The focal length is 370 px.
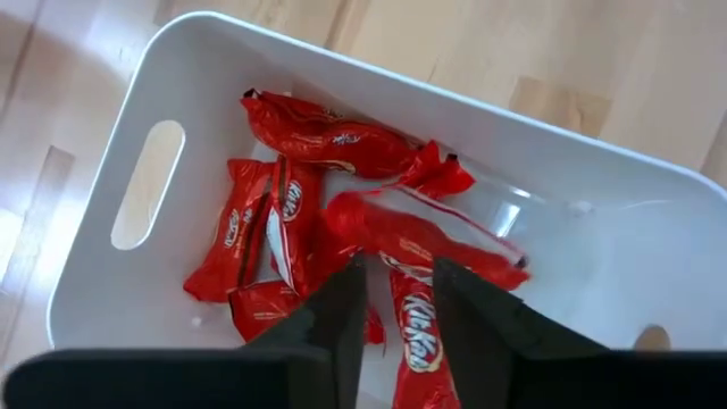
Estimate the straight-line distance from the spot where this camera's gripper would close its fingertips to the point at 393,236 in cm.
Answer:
4.4

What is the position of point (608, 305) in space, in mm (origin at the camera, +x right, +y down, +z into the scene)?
(112, 45, 169)

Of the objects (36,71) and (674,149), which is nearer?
(674,149)

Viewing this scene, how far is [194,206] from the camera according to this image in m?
0.179

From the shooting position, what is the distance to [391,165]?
165 mm

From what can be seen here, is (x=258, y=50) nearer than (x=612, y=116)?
Yes

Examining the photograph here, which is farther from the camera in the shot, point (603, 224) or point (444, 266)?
point (603, 224)

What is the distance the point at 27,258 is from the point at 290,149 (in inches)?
8.37

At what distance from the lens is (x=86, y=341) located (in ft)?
0.452

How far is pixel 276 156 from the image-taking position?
0.653 feet

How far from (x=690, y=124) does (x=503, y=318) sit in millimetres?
165

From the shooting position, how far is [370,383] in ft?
0.599

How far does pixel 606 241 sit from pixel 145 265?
0.211m

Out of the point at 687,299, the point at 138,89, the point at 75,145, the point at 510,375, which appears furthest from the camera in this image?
the point at 75,145

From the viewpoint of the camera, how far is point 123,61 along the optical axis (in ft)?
0.755

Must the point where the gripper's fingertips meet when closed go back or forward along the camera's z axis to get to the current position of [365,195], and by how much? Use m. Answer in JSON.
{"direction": "forward", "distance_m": 0.053}

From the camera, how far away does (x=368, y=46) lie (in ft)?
0.648

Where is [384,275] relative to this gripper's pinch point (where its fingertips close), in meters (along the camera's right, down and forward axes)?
(-0.001, 0.015, 0.074)

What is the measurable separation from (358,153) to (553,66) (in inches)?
4.18

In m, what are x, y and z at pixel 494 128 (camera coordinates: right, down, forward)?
(0.040, -0.025, 0.116)

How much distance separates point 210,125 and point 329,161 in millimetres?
57

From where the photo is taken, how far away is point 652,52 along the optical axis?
16.9cm

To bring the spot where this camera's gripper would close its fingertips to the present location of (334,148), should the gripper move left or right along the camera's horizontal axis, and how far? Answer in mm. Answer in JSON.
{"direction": "left", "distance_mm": 24}

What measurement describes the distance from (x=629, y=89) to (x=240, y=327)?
0.216 metres

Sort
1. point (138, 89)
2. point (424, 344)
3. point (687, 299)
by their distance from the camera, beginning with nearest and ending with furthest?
point (687, 299) → point (138, 89) → point (424, 344)

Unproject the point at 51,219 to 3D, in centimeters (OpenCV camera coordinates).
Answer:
(-20.5, 0.8, 23.7)

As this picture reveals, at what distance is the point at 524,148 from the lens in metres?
0.122
